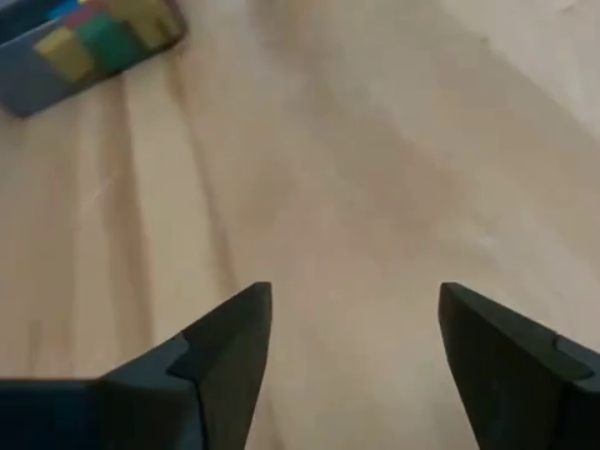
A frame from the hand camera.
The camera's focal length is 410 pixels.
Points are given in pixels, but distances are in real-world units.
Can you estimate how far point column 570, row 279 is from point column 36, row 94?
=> 40.6 centimeters
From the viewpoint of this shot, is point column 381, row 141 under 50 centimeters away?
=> yes
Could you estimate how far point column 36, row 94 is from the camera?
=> 35.1 centimeters
